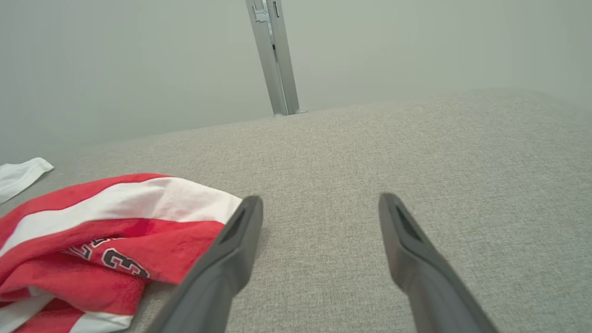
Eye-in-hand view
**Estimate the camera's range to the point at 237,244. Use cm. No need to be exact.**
8 cm

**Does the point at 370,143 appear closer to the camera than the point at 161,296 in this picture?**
no

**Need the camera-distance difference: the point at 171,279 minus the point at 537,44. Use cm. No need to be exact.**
-49 cm

